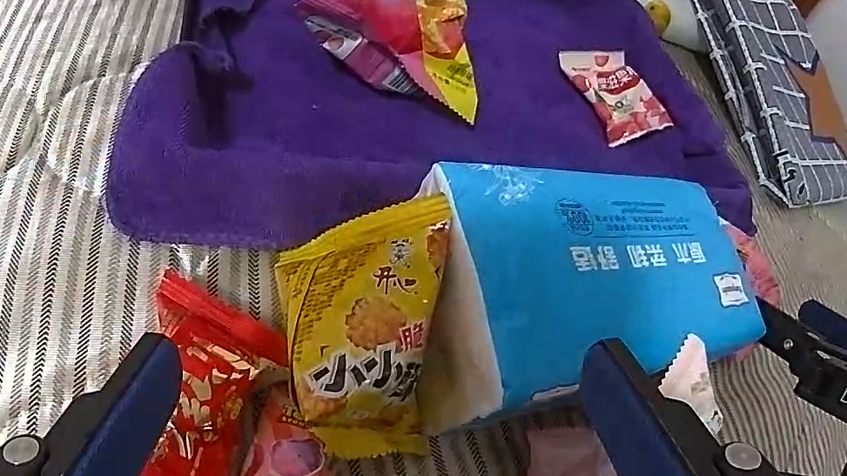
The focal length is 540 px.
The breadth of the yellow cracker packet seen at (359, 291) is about 44 mm.
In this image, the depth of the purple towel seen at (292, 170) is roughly 185 mm.
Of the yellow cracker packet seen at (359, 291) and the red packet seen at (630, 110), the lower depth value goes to the yellow cracker packet.
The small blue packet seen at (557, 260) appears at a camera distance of 171 mm.
